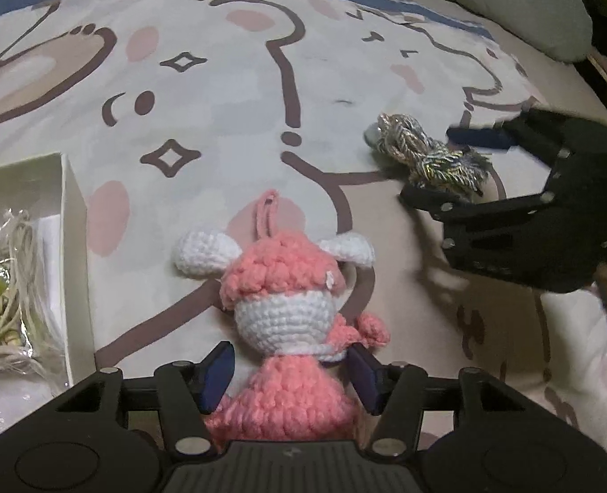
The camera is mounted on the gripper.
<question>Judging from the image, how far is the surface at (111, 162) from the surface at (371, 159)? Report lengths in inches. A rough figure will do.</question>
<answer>7 inches</answer>
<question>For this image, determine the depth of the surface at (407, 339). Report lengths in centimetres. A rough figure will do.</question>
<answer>18 centimetres</answer>
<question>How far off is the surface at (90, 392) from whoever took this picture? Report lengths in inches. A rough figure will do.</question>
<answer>3 inches</answer>
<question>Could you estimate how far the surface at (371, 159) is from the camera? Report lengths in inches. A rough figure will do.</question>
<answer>9 inches</answer>
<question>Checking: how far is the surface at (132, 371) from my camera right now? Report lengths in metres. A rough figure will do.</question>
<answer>0.13 metres</answer>
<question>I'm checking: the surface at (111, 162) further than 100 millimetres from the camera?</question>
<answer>yes</answer>
